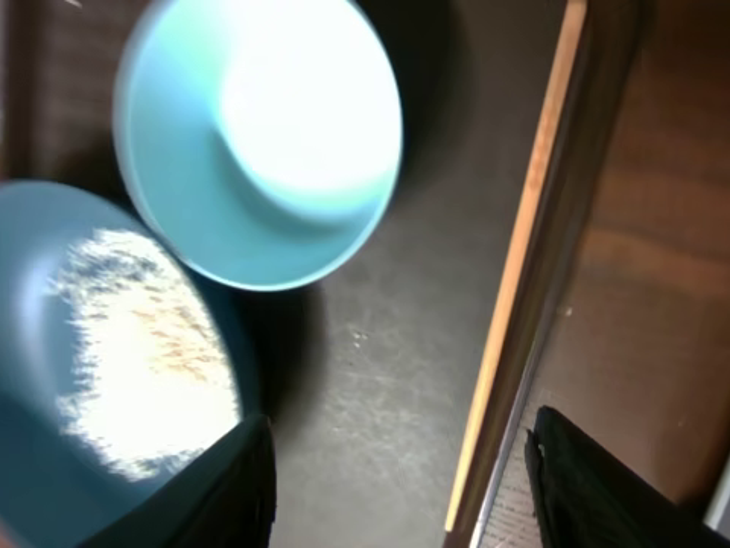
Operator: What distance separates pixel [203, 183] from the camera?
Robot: 23.3 cm.
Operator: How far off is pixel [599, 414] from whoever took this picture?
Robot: 20.9 cm.
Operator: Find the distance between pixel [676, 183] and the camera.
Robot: 18.5 cm.
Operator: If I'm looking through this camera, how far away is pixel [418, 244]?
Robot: 22.2 cm.
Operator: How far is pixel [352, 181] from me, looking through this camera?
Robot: 22.6 cm.
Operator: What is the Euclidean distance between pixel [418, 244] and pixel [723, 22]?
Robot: 14.2 cm.
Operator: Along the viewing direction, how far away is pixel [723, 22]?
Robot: 17.1 cm.
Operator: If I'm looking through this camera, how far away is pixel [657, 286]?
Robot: 19.3 cm.
